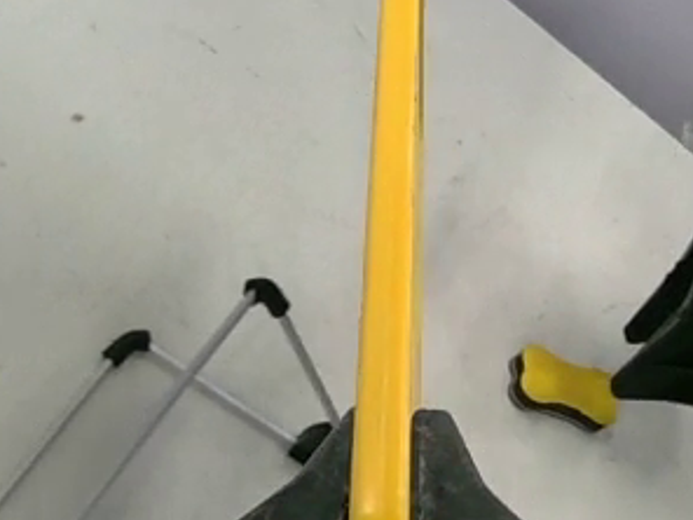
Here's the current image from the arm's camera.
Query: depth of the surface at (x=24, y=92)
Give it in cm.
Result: 54.2 centimeters
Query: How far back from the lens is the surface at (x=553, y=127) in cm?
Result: 74.0 centimeters
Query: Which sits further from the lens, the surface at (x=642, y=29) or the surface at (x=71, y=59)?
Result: the surface at (x=642, y=29)
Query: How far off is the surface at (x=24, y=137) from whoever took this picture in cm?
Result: 52.6 centimeters
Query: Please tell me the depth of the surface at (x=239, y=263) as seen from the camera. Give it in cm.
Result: 53.9 centimeters
